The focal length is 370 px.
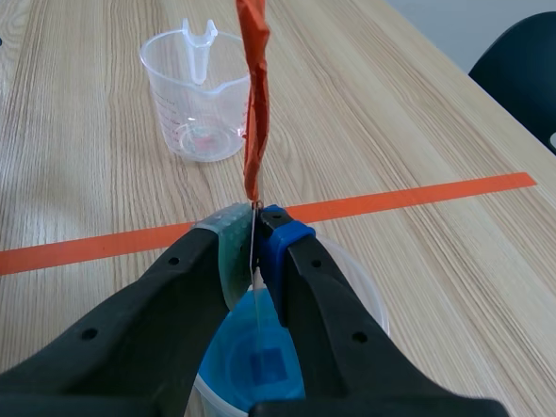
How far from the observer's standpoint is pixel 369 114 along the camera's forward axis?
1.373 feet

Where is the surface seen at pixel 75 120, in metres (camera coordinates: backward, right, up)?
(-0.357, -0.193, 0.084)

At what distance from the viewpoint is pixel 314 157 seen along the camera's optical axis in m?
0.361

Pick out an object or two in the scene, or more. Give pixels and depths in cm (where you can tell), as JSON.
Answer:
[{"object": "plate", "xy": [253, 269]}, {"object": "tag", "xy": [253, 81]}, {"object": "solution", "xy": [252, 360], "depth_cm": 21.8}]

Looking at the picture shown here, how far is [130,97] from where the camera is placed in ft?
1.277

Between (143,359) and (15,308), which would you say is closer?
(143,359)

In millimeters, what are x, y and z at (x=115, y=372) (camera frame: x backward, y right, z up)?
(-63, -28, -28)

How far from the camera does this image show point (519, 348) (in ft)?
0.837

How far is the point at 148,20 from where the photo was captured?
50.1cm

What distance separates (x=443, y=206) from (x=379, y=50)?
0.294 meters

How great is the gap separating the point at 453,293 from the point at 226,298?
0.231m

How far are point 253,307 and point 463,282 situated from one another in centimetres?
17.1

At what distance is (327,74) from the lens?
46.4 cm

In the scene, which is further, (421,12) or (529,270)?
(421,12)

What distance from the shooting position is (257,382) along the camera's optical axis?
0.211m

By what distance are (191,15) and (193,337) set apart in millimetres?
540

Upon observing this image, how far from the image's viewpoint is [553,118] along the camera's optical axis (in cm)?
53.0

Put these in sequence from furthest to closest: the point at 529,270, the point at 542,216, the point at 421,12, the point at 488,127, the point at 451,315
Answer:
1. the point at 421,12
2. the point at 488,127
3. the point at 542,216
4. the point at 529,270
5. the point at 451,315
